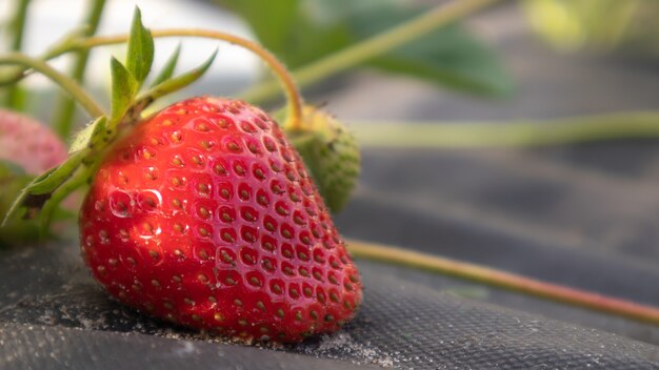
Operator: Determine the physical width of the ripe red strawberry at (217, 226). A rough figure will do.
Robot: 4 centimetres
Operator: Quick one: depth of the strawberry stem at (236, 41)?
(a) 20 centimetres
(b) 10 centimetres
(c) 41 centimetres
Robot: (a) 20 centimetres
